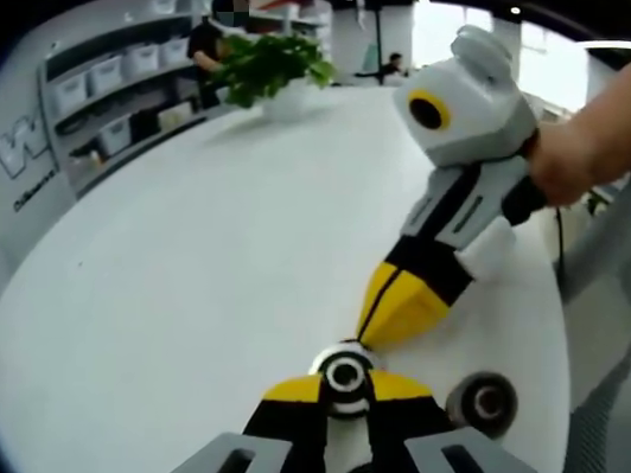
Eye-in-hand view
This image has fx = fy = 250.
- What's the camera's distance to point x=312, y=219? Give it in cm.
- 26 cm
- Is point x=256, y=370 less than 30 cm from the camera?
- yes
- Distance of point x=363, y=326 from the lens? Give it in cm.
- 14 cm
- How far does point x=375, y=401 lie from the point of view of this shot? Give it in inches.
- 3 in
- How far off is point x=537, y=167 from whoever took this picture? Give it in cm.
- 10 cm
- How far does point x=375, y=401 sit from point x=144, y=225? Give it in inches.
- 15 in
